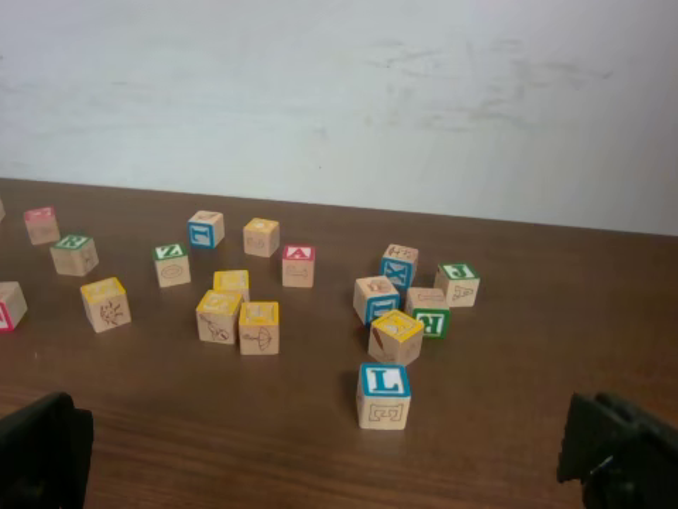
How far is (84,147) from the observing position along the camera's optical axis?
62.7cm

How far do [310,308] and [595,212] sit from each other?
41.2cm

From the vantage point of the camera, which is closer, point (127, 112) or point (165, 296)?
point (165, 296)

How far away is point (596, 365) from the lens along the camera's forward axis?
0.382m

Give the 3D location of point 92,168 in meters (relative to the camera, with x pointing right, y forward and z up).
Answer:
(-0.361, 0.643, 0.125)

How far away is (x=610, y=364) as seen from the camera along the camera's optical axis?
1.263 ft

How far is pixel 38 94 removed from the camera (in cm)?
59.4

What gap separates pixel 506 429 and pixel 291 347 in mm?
167

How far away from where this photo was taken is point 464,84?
0.542 meters

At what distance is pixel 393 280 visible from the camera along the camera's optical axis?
461mm

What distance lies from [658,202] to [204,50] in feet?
1.942

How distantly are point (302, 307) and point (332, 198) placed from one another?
24.5cm

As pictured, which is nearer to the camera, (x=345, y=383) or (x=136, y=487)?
(x=136, y=487)

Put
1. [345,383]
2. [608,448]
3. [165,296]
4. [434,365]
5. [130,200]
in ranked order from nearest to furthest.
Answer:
[608,448], [345,383], [434,365], [165,296], [130,200]

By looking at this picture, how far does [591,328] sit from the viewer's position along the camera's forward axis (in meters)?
0.426

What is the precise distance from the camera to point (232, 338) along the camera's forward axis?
0.368 m

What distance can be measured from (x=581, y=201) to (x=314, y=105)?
35.9 cm

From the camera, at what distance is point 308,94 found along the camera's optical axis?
56.4cm

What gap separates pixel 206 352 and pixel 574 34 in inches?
19.54

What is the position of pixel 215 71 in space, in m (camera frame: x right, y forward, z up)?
(-0.155, 0.560, 0.229)

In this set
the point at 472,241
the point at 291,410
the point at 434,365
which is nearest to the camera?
the point at 291,410

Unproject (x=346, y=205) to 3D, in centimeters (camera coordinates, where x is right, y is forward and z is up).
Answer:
(0.9, 63.7, 6.7)

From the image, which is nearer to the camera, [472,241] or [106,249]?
[106,249]
